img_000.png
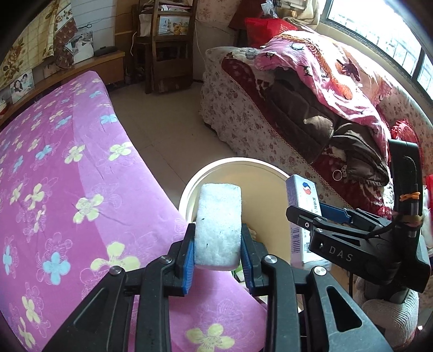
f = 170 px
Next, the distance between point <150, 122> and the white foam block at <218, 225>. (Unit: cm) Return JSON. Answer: {"answer_cm": 102.4}
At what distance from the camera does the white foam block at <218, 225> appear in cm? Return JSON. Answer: {"answer_cm": 10.3}
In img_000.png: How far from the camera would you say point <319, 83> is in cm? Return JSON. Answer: {"answer_cm": 39.8}
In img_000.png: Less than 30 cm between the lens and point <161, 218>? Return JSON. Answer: {"answer": true}
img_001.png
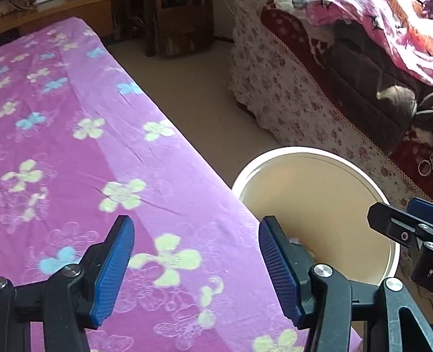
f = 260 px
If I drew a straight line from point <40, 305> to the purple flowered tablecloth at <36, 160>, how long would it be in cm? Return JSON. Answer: {"answer_cm": 22.3}
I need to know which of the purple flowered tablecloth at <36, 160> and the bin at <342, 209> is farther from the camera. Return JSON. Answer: {"answer": "bin"}
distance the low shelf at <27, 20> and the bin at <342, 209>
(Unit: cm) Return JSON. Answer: {"answer_cm": 150.9}
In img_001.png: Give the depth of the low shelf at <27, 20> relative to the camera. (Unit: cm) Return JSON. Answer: {"answer_cm": 86.1}
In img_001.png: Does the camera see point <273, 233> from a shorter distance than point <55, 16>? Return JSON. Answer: {"answer": true}
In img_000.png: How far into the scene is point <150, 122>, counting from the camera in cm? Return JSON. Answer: {"answer_cm": 93.7}
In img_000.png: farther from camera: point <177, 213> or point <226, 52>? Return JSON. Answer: {"answer": "point <226, 52>"}
